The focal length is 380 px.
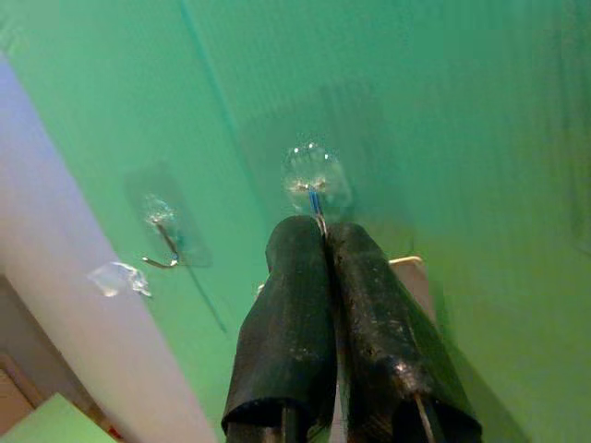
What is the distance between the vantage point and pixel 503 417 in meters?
0.12

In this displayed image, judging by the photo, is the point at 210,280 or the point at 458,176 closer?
the point at 458,176

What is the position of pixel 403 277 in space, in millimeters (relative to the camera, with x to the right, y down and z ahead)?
(34, 19, 116)

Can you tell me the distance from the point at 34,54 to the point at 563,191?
0.25m

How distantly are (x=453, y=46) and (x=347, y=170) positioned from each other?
0.04 m

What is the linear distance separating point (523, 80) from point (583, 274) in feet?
0.16

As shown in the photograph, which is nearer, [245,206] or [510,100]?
[510,100]

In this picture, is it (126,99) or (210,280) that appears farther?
(210,280)

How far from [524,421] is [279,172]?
0.11m

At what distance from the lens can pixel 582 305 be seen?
9.3 cm

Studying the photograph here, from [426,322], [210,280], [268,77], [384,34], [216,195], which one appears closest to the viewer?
[426,322]

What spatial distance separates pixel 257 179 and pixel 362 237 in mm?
56

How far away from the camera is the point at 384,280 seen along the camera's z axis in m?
0.07

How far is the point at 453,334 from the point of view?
0.12 metres

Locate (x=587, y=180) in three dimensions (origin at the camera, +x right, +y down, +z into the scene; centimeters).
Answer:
(6.3, -0.8, 8.0)

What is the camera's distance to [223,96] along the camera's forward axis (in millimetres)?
128

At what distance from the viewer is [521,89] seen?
7.7 centimetres

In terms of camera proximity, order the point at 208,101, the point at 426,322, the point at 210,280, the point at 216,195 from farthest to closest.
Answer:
the point at 210,280, the point at 216,195, the point at 208,101, the point at 426,322

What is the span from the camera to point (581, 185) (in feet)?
0.27

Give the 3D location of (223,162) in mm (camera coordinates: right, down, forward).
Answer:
(-27, -20, 145)

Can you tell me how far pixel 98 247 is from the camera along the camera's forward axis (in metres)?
0.30

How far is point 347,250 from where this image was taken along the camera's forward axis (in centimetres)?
8.8

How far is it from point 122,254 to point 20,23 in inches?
5.71
